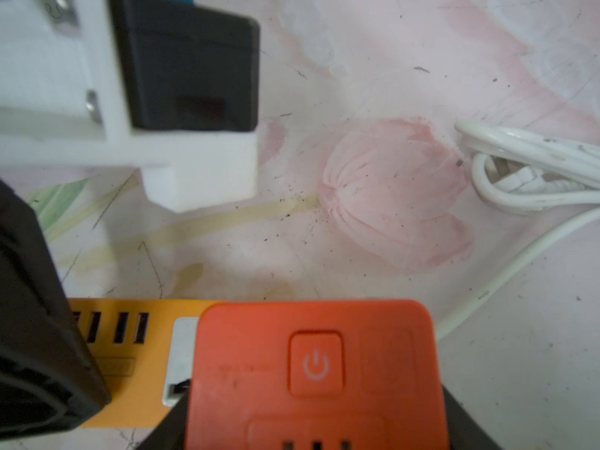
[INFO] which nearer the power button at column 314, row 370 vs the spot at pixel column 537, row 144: power button at column 314, row 370
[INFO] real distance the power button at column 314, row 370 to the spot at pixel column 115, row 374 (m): 0.11
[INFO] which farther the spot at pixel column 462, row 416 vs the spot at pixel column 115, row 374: spot at pixel column 115, row 374
